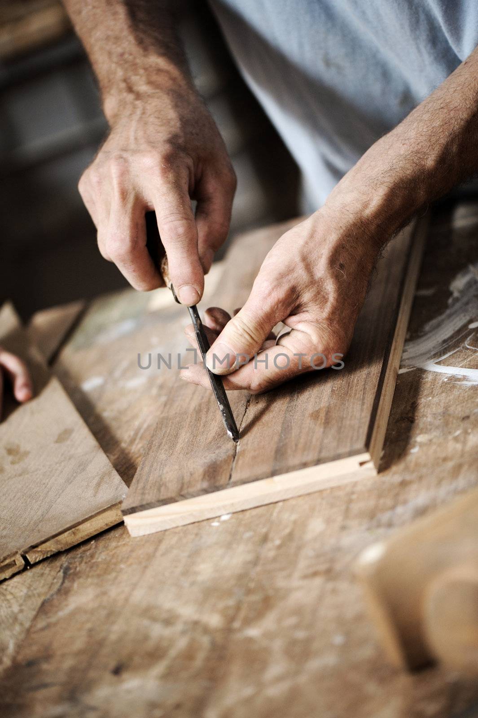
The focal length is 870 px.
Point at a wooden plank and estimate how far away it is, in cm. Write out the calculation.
Location: (280, 418)
Edges: (133, 534), (426, 224)
Apparent size = sqrt((426 - 133)**2 + (534 - 224)**2) = 427 px
Physical size ~ 30.6 cm
Distance from the camera = focal length * physical size / apparent size = 870 * 30.6 / 427 = 62.3 cm
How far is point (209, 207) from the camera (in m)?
0.777
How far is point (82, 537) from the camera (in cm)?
61.7
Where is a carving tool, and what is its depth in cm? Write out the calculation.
Location: (197, 328)
Edges: (146, 216), (238, 440)
Apparent size = sqrt((238 - 146)**2 + (440 - 216)**2) = 242 px
Physical size ~ 18.7 cm
Distance from the camera = focal length * physical size / apparent size = 870 * 18.7 / 242 = 67.2 cm
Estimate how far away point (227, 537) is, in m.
0.571
